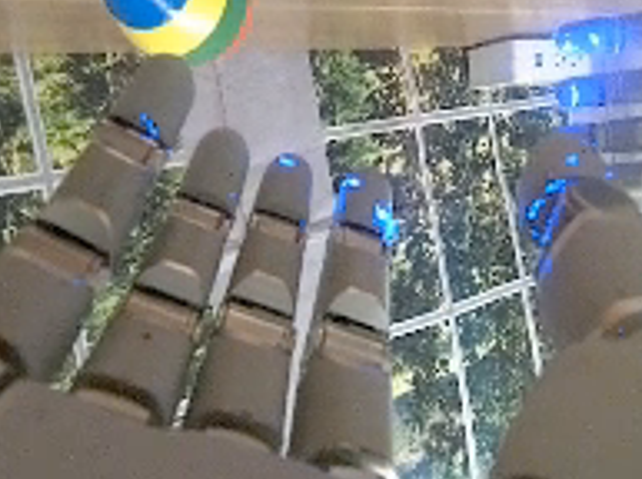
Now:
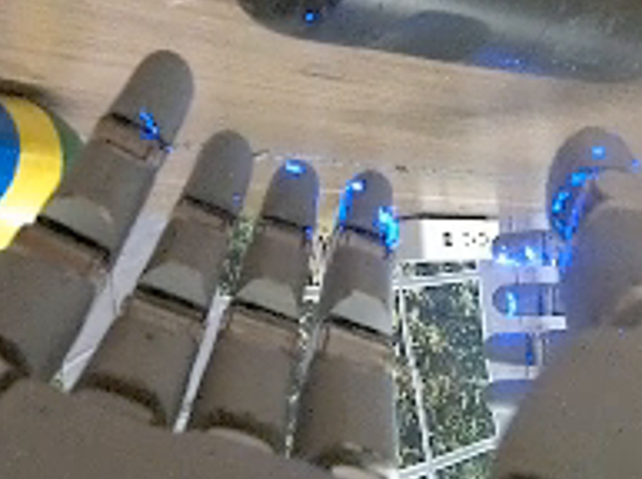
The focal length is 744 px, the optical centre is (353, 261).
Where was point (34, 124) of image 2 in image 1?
out of view
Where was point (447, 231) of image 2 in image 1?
[539, 51]
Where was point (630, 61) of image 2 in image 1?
out of view
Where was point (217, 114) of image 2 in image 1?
out of view
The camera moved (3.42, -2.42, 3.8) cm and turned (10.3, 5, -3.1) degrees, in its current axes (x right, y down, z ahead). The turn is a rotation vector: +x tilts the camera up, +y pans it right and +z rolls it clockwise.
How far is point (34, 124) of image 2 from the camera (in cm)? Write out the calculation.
Same point in image 1: out of view, so can't triangulate
Depth ≈ 26.8 cm
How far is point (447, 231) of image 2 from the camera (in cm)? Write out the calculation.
Same point in image 1: (539, 51)
Lens distortion: small, but non-square pixels can throw off triangulation
Depth ≈ 84.8 cm
